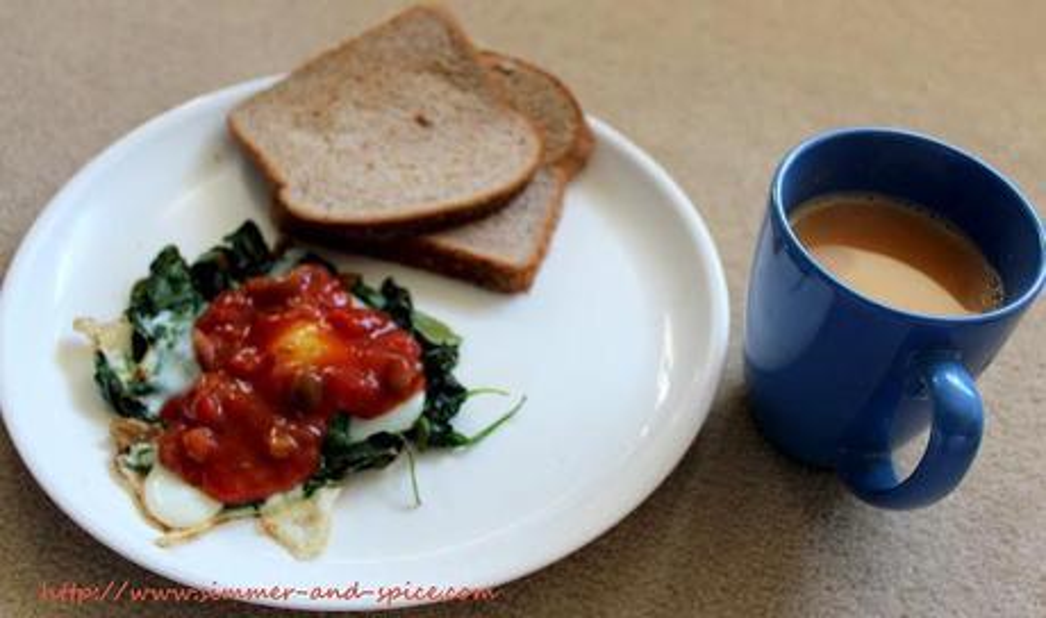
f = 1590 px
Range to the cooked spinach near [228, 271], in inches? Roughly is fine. About 22 inches.
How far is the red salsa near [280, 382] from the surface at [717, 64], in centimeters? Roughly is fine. Looks like 30 centimeters.
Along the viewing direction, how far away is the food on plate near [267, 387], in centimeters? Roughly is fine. 51 centimeters.
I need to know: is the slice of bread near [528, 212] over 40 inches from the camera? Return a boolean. False
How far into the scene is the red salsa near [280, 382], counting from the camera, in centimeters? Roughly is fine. Depth: 50 centimeters.
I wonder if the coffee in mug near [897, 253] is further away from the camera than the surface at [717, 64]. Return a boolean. False
